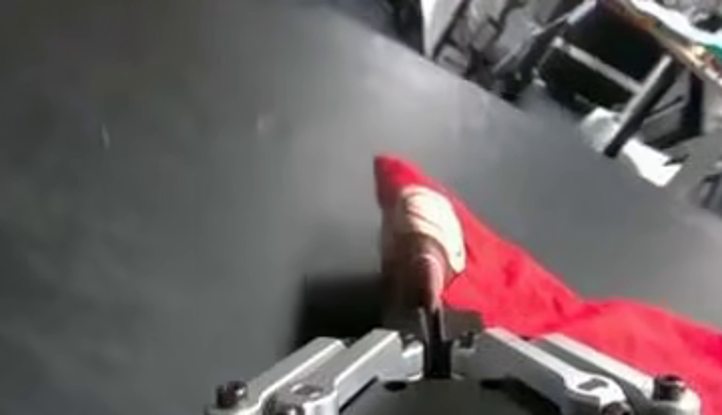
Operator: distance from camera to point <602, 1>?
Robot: Estimated at 81.0 in.
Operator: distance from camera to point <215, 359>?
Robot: Estimated at 8.5 in.
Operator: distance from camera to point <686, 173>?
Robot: Estimated at 67.6 in.
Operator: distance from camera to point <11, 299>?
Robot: Estimated at 7.8 in.
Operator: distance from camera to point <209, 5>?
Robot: Estimated at 16.6 in.
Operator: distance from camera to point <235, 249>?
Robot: Estimated at 10.3 in.
